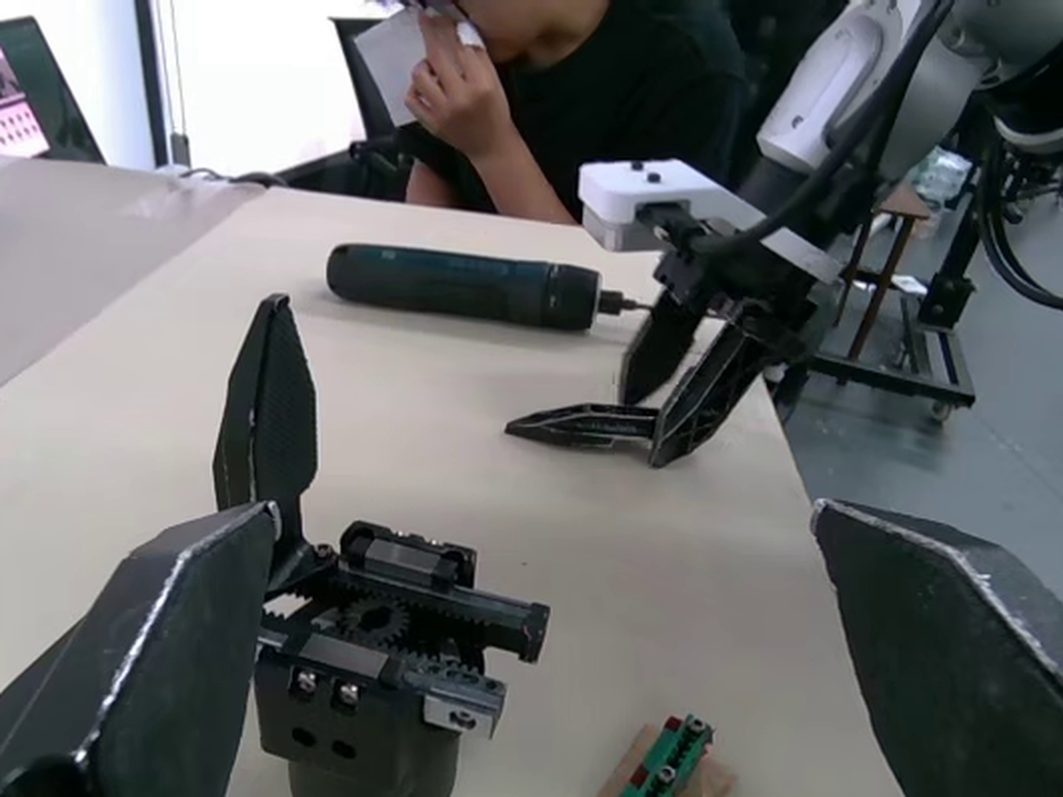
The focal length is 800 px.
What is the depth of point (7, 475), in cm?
32.8
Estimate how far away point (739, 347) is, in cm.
34.6
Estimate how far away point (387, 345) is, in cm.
45.7
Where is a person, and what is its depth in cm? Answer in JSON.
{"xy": [547, 103], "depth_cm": 89.0}
